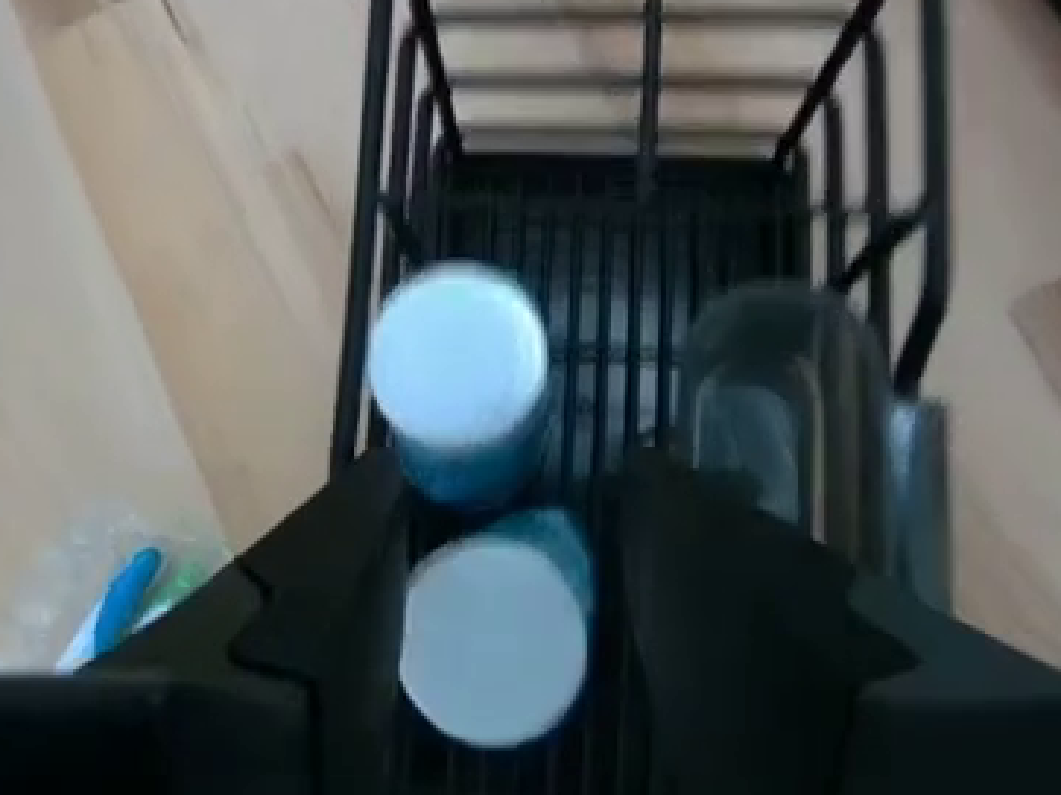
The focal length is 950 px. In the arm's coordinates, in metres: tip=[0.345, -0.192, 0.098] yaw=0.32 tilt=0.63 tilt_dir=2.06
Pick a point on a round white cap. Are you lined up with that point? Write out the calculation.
Round white cap: at (492, 659)
Going straight down, the gripper lands at: (523, 496)
Gap right in the picture ~ -0.003 m
Gap up in the picture ~ -0.019 m
Picture right, in the arm's axes = (cos(yaw), sin(yaw)) = (cos(0.32), sin(0.32)) = (0.949, 0.315)
Picture up, in the arm's axes = (-sin(yaw), cos(yaw)) = (-0.315, 0.949)
Move = gap right * picture right + gap up * picture up = -0.003 * (0.949, 0.315) + (-0.019) * (-0.315, 0.949) = (0.003, -0.019) m
Goal = tip + move = (0.345, -0.192) + (0.003, -0.019) = (0.348, -0.211) m
Distance to move = sqrt(0.003**2 + (-0.019)**2) = 0.019 m
Lined up (within 0.02 m)? 0.019 < 0.02, so yes
